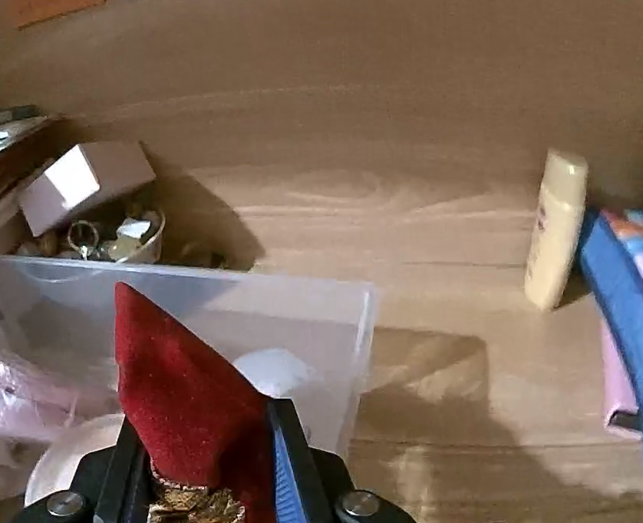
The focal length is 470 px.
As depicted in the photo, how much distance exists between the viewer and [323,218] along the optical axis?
345 millimetres

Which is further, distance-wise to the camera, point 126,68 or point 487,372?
point 126,68

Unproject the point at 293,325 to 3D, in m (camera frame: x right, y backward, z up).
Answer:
(-0.013, -0.228, -0.031)

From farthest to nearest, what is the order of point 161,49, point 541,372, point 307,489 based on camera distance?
point 161,49 > point 541,372 > point 307,489

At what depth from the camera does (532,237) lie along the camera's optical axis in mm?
328

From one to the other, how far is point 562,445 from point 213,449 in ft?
0.656

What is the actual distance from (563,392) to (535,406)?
0.023 meters

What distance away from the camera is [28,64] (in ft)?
0.967

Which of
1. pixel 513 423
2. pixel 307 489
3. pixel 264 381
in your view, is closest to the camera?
pixel 307 489

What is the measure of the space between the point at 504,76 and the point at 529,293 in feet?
0.471

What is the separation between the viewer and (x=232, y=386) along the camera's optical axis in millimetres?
112

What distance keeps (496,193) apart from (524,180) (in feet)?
0.075

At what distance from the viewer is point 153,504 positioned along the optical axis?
0.090 meters

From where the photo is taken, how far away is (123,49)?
28.8cm

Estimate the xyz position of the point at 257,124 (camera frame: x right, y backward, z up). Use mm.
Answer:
(-41, -312, 94)

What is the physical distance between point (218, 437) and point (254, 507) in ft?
0.062

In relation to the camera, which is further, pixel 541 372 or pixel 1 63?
pixel 1 63

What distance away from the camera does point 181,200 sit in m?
0.349

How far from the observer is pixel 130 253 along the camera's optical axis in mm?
283

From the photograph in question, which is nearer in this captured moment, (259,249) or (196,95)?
(196,95)

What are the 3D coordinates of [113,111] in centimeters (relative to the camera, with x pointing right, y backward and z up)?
(-14.8, -31.4, 11.4)

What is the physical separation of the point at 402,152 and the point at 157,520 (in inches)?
10.72

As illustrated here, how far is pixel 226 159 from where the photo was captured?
0.328 metres
